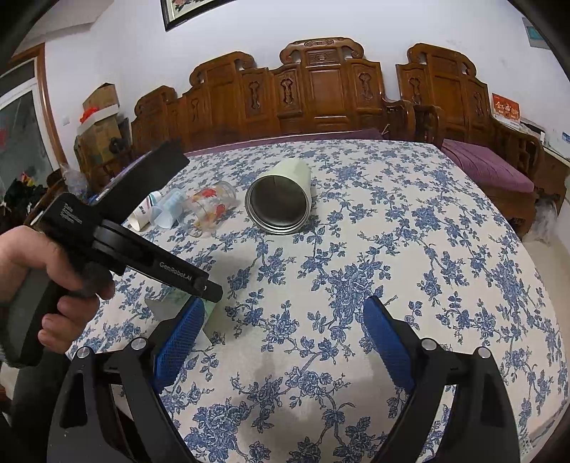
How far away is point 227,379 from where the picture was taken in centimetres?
17.0

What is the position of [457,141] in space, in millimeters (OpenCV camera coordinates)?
(1042, -593, 909)

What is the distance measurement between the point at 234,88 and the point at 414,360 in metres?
1.619

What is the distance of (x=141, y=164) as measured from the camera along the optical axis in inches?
4.81

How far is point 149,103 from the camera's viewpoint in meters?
1.368

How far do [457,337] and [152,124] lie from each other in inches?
85.49

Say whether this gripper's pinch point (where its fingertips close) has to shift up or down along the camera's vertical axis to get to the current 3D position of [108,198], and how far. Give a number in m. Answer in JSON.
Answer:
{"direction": "up", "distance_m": 0.063}

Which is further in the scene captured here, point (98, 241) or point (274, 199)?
point (274, 199)

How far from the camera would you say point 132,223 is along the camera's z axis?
0.415 metres

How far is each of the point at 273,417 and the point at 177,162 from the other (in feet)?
0.718

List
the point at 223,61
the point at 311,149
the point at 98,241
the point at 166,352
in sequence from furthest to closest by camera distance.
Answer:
the point at 223,61 → the point at 311,149 → the point at 98,241 → the point at 166,352

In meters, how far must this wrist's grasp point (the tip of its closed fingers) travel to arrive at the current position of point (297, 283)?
0.120

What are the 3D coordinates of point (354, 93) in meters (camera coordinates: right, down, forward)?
(0.424, -0.877, 1.053)

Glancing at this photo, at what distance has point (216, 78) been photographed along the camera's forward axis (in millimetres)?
1188

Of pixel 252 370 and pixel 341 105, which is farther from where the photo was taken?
pixel 341 105

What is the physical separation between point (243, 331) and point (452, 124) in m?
1.542

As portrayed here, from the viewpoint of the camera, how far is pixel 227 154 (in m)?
0.732

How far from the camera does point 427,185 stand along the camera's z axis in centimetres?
37.1

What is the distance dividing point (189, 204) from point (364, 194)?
301 mm

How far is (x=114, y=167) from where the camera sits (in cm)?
145.2

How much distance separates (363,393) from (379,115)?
4.509ft

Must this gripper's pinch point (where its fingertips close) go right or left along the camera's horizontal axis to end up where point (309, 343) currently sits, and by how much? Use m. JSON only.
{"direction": "right", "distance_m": 0.023}

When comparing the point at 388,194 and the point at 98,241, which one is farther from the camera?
the point at 388,194

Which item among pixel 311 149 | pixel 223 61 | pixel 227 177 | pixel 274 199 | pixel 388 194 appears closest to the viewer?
pixel 274 199

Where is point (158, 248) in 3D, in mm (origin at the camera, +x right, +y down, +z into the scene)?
(-79, 5, 123)

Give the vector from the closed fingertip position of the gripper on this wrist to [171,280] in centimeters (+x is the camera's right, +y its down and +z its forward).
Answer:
(-7.5, -1.0, 0.0)

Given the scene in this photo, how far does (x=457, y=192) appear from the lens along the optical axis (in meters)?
0.339
